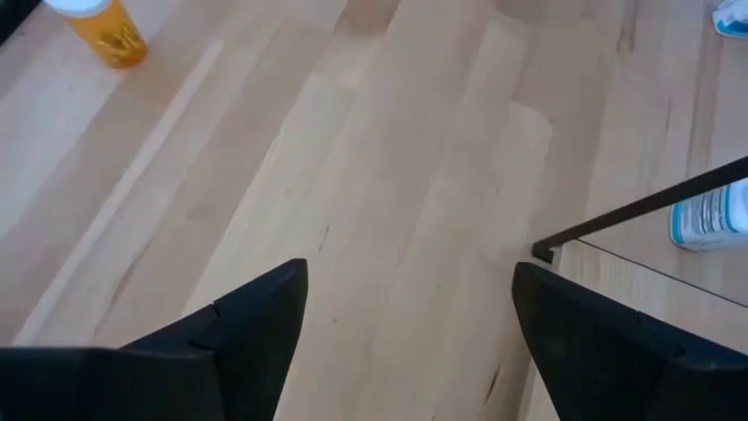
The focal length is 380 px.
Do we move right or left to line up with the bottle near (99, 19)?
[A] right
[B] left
B

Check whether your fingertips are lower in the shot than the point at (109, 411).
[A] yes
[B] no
B

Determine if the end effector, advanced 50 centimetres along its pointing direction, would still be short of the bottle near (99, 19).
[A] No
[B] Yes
A

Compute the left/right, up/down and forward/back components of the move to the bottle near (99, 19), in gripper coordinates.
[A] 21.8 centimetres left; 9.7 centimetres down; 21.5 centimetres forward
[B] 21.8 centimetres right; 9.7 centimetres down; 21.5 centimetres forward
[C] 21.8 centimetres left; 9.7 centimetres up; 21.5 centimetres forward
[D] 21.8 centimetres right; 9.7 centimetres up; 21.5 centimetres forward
C

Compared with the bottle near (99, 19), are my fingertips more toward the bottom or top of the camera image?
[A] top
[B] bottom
B

